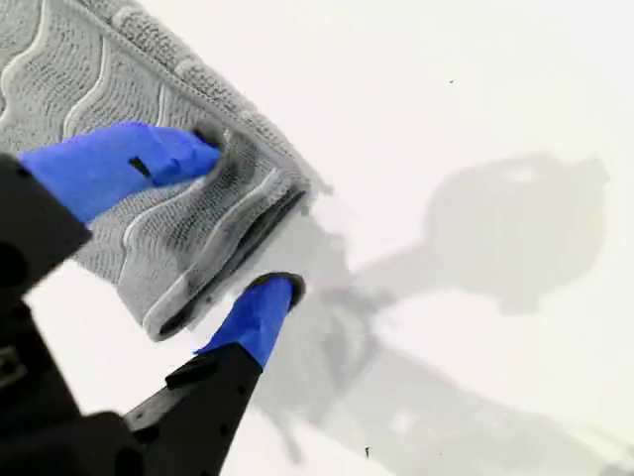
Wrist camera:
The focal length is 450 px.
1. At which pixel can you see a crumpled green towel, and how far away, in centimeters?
Crumpled green towel not visible
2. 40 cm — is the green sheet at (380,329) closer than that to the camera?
Not found
3. Does this frame include the towel?
Yes
4. What depth does the camera see the surface at (468,414) at?
17.7 cm
